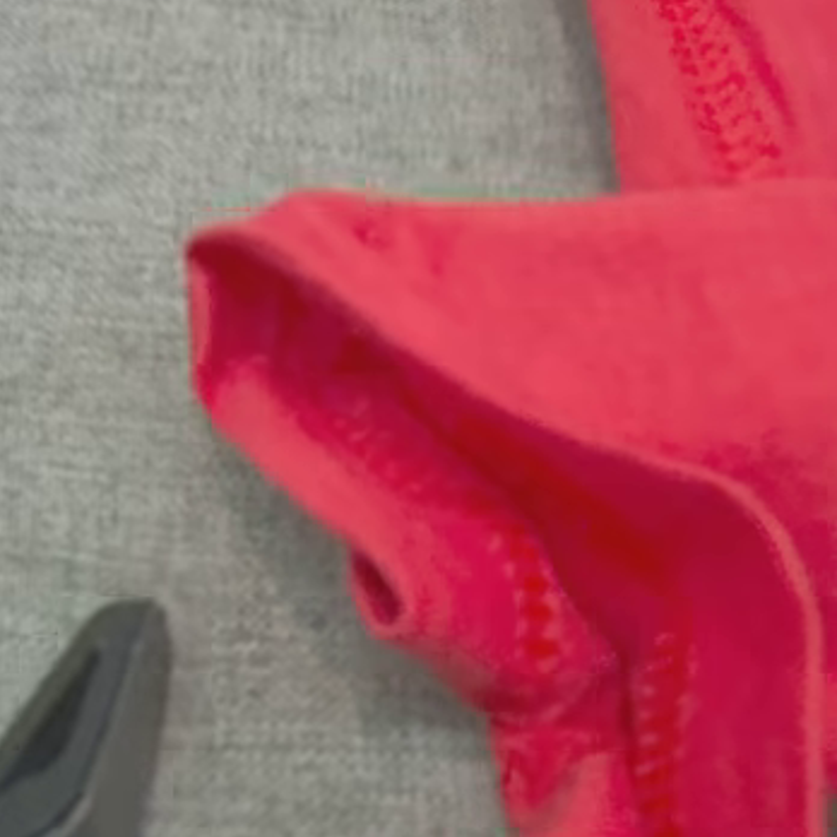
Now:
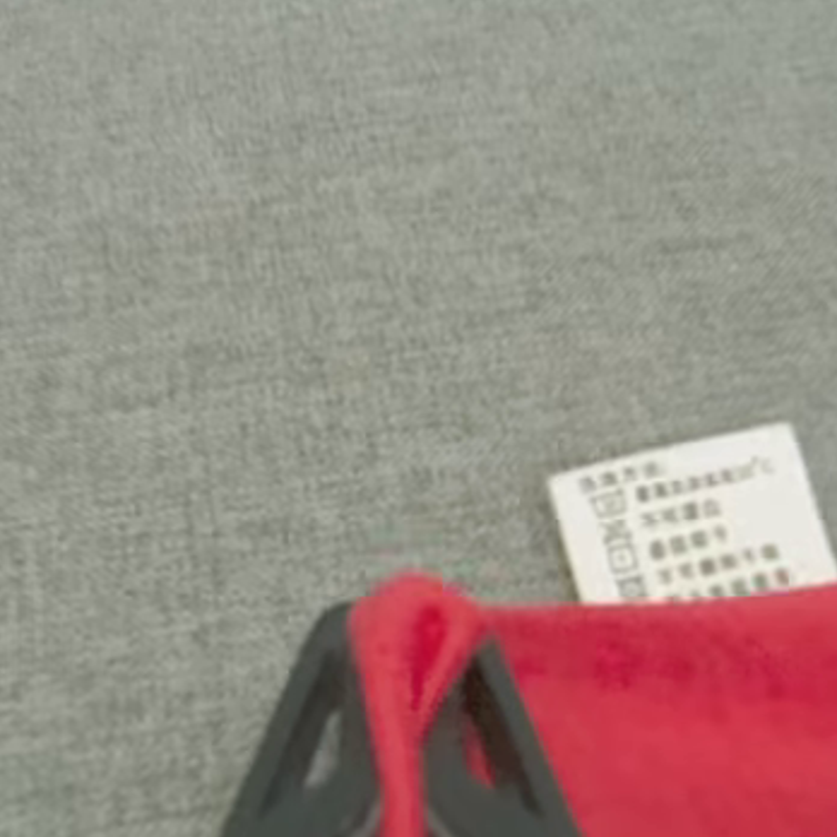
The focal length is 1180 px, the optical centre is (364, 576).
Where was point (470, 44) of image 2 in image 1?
out of view
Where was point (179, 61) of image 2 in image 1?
out of view
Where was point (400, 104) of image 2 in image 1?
out of view
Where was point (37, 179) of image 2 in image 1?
out of view
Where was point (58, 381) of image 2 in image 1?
out of view
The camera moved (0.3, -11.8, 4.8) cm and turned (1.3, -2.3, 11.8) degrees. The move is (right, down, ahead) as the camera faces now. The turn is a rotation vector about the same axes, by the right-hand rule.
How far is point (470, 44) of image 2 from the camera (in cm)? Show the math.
In image 1: out of view, so can't triangulate
Depth: about 16.6 cm
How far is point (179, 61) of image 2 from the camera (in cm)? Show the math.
In image 1: out of view, so can't triangulate
Depth: about 16.7 cm
